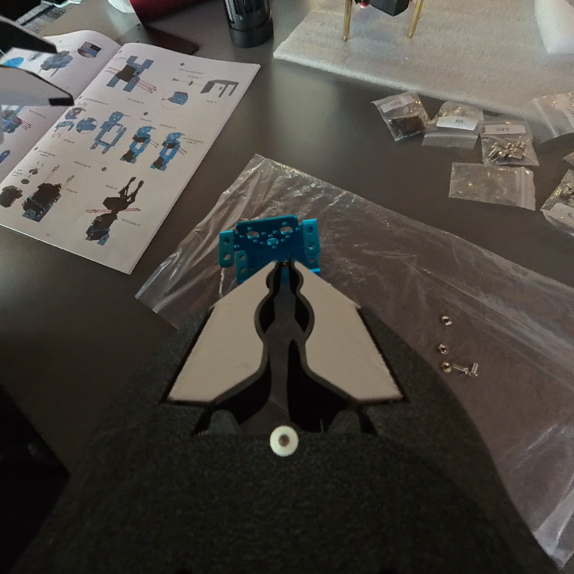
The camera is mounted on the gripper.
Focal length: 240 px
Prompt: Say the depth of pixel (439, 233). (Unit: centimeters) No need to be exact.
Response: Relative to the camera, pixel (439, 233) sits at a depth of 19 centimeters.

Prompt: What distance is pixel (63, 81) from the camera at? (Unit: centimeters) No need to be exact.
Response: The depth of pixel (63, 81) is 30 centimeters.

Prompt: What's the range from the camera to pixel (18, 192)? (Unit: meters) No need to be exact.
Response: Pixel (18, 192) appears at a camera distance of 0.25 meters.

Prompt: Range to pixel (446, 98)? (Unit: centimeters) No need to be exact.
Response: The camera sees pixel (446, 98) at a depth of 23 centimeters.

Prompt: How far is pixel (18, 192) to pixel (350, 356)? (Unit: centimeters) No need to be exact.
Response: The segment joining pixel (18, 192) and pixel (350, 356) has a length of 37 centimeters.

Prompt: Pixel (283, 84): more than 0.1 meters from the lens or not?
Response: yes

